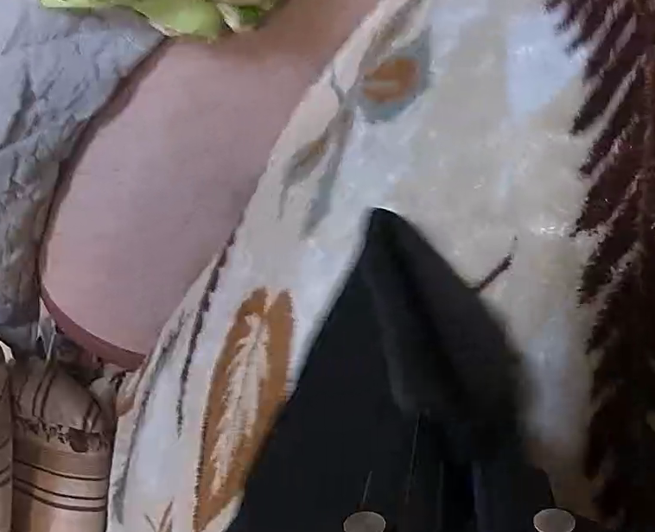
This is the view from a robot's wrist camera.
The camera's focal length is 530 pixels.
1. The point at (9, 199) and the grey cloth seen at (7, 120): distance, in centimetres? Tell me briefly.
Looks like 10.0 centimetres.
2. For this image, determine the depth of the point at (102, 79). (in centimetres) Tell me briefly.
39.8 centimetres, roughly.
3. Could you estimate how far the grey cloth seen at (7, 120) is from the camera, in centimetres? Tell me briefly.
Roughly 42.2 centimetres.
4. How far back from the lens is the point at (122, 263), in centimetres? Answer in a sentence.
It's about 54.7 centimetres away.
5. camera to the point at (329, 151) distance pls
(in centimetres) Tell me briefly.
Estimated at 29.7 centimetres.
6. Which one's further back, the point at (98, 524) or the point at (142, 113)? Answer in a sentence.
The point at (98, 524) is deeper.
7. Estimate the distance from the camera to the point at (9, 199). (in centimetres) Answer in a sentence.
That's 49.1 centimetres.
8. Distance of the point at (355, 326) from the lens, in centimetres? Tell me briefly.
Roughly 20.0 centimetres from the viewpoint.
